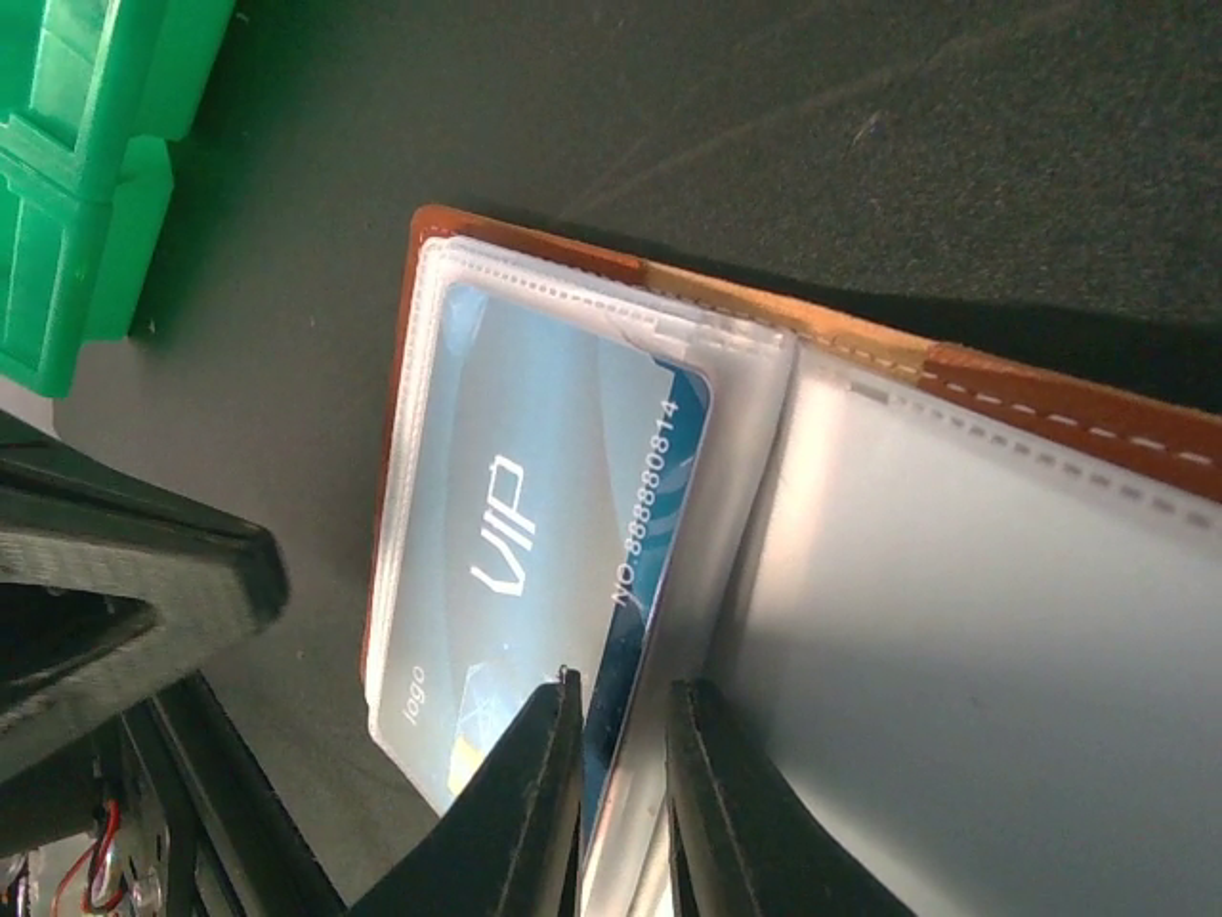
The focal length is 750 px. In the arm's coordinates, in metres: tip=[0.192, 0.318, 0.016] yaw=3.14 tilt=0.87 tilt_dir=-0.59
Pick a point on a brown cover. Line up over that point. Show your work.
Brown cover: at (1169, 444)
Going straight down, the gripper lands at: (624, 721)
Offset right in the image ≈ 0.056 m
Offset up in the image ≈ 0.035 m
Image right, in the arm's axes = (cos(yaw), sin(yaw)) = (cos(3.14), sin(3.14)) = (-1.000, 0.002)
Image up, in the arm's axes = (-sin(yaw), cos(yaw)) = (-0.002, -1.000)
Move = offset right * image right + offset up * image up = 0.056 * (-1.000, 0.002) + 0.035 * (-0.002, -1.000) = (-0.056, -0.035) m
New position = tip + move = (0.192, 0.318) + (-0.056, -0.035) = (0.136, 0.283) m
Length of the move = sqrt((-0.056)^2 + (-0.035)^2) = 0.066 m
Lined up before moving (within 0.02 m)? 0.066 >= 0.02, so no
